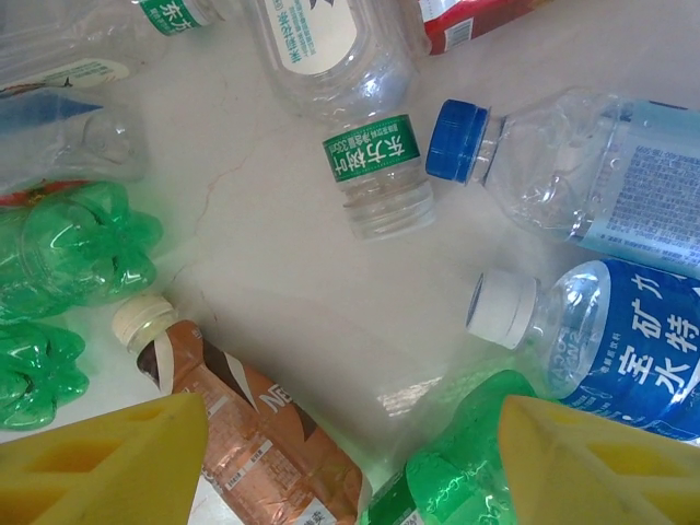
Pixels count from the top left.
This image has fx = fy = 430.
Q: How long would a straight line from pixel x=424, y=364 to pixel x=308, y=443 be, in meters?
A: 0.073
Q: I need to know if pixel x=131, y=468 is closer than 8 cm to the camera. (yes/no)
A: Yes
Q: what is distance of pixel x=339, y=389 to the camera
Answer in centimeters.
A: 24.4
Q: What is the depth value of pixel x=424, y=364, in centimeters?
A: 23.0
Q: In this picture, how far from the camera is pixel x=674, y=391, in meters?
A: 0.144
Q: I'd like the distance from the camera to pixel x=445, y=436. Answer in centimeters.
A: 20.0
